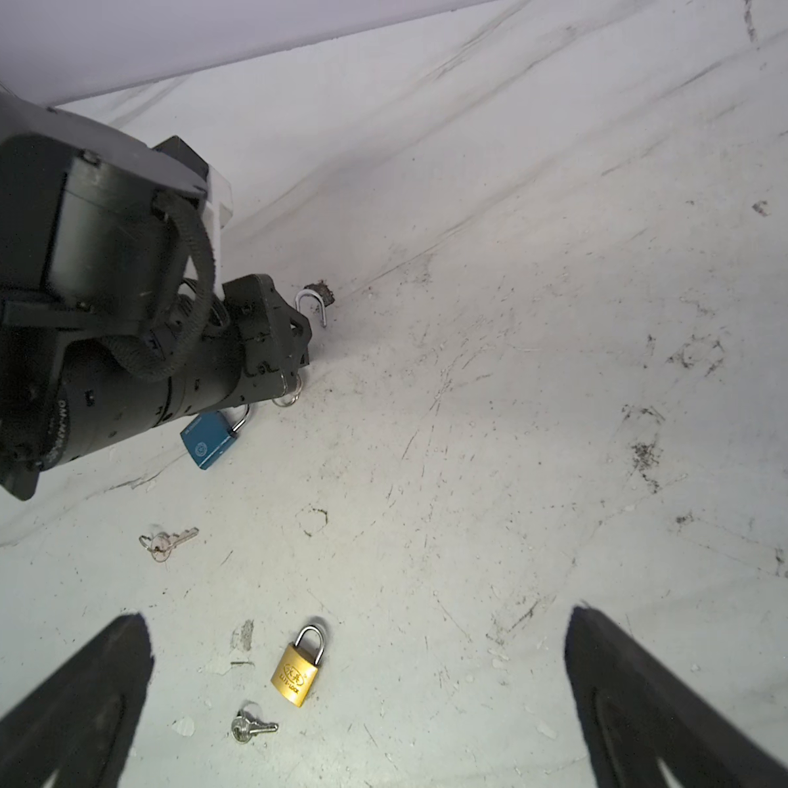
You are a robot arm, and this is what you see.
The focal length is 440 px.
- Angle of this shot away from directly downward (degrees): 21 degrees
